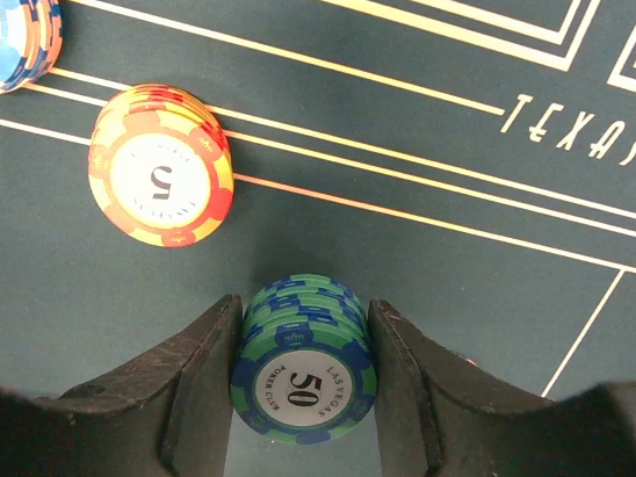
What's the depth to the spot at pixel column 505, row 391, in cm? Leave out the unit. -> 7.2
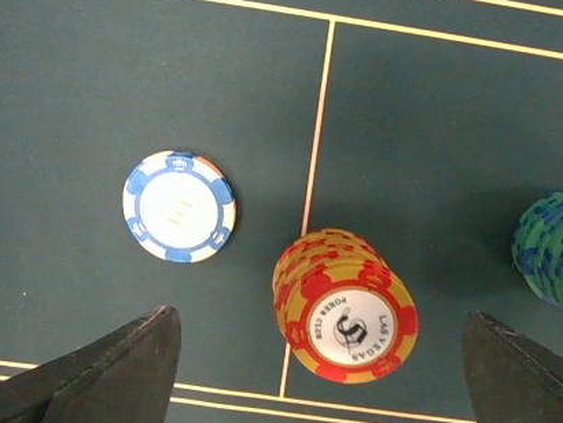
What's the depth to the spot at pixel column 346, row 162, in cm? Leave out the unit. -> 19.5
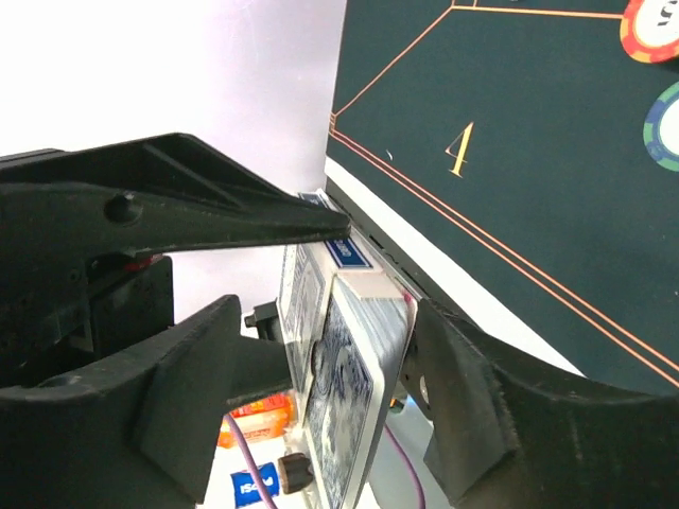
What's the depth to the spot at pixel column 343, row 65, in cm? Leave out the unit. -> 52.8
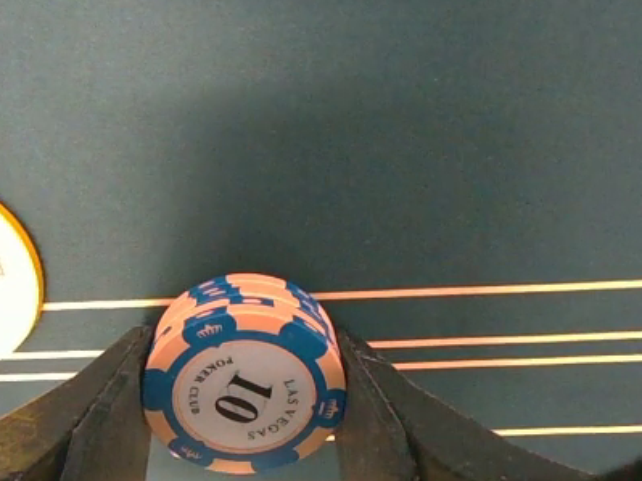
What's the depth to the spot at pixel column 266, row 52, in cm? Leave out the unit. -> 12.4
